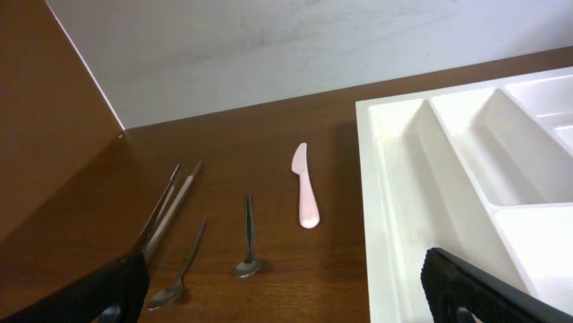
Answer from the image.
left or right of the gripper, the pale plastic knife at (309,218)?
right

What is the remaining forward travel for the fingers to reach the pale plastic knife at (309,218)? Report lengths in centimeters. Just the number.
18.6

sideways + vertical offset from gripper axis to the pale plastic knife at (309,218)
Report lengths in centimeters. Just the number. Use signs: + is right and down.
[2.4, 12.2]

